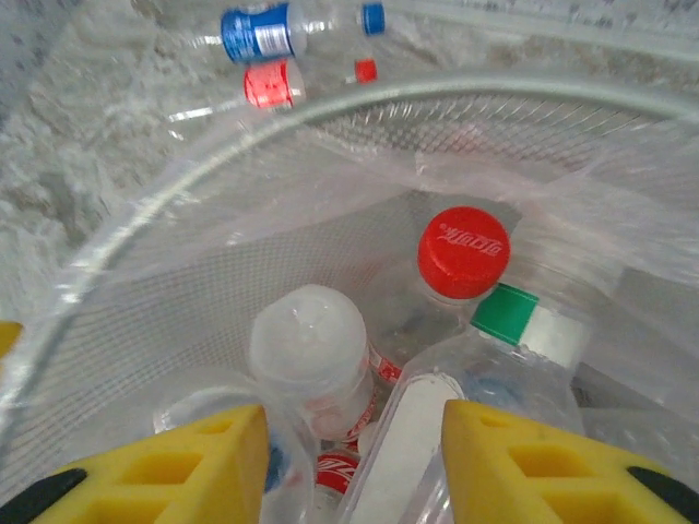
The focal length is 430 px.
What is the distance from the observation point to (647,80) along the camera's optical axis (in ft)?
1.262

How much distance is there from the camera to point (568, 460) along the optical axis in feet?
0.225

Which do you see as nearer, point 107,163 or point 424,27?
point 424,27

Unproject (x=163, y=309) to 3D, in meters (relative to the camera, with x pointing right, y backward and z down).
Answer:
(-0.066, -0.150, 0.017)

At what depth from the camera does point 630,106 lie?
114mm

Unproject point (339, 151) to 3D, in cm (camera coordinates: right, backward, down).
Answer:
(-0.4, -13.7, -3.6)

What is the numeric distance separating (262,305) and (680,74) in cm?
43.1

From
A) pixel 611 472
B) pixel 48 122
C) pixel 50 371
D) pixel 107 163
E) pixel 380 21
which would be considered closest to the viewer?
pixel 611 472

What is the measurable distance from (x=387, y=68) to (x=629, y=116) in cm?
38.5

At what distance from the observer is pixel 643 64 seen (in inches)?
15.41

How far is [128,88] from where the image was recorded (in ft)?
1.787

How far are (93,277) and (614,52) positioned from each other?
0.475m

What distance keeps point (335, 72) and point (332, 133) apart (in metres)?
0.381

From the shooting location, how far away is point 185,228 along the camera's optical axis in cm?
13.9

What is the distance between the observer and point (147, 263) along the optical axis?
138mm

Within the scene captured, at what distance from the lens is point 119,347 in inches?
5.61

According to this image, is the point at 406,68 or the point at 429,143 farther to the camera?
the point at 406,68
